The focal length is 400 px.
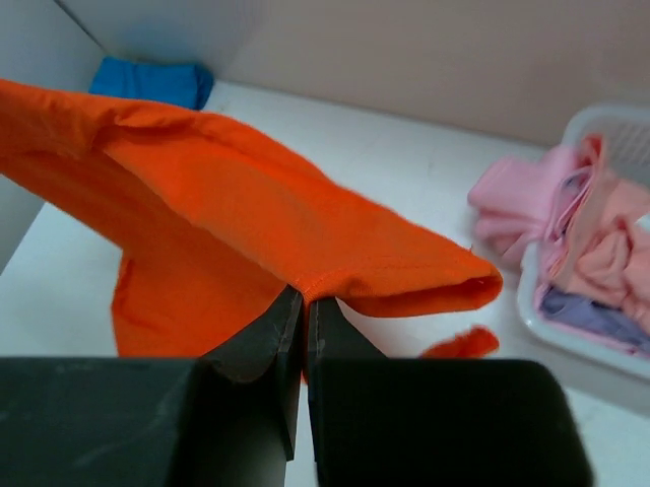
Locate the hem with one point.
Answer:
(234, 193)

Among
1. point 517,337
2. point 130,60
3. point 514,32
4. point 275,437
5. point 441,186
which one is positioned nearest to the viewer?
point 275,437

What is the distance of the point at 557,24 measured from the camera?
0.370 metres

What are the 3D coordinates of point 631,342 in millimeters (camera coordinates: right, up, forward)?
(283, -86, 364)

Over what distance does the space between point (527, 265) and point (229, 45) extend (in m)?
0.516

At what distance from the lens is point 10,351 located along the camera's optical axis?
65.4 centimetres

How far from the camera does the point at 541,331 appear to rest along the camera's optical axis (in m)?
0.379

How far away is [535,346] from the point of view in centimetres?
46.0

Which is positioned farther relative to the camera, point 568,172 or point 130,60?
point 130,60

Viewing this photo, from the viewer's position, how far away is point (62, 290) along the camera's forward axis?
2.194ft

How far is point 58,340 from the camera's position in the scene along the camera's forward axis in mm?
637

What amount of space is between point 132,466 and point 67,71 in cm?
89.6

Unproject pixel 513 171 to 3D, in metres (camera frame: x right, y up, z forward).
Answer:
(0.211, 0.087, 0.444)

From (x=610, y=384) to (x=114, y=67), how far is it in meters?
0.948

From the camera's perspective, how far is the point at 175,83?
2.373 ft

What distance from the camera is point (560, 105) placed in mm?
454

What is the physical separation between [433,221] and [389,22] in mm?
251

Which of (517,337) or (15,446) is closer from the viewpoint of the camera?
(15,446)
